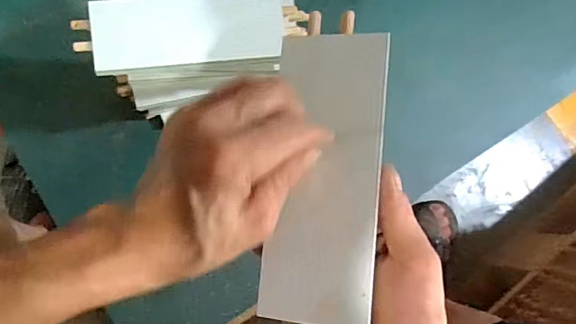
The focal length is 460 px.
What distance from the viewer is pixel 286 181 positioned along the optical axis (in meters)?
0.26

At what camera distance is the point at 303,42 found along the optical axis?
0.29 metres

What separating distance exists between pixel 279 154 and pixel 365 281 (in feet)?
0.32

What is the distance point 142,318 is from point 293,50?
43.2 cm

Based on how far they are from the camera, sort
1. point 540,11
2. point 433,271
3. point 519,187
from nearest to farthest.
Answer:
point 433,271 < point 540,11 < point 519,187

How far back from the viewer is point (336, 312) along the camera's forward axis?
10.85 inches

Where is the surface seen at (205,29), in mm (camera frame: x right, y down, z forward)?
(-79, -124, 432)

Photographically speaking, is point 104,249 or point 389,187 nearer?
point 104,249

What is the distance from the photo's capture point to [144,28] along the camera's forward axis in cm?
41.5

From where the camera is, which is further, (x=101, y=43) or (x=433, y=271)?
(x=101, y=43)

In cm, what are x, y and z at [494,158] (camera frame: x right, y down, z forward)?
(36.4, -0.6, 91.8)

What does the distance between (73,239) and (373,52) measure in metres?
0.20

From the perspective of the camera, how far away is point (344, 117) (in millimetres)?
289

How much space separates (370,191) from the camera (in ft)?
0.93

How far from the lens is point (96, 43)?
39.3 cm

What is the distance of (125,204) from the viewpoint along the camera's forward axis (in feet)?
0.80

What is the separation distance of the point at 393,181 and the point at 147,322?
424 mm

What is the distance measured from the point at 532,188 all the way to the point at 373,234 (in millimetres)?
772

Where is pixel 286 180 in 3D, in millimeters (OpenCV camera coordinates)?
(-2, 10, 261)

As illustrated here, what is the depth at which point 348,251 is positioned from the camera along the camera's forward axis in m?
0.28

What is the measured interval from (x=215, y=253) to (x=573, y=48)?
2.752 feet

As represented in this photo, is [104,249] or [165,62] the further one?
[165,62]

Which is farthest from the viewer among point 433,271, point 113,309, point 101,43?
point 113,309
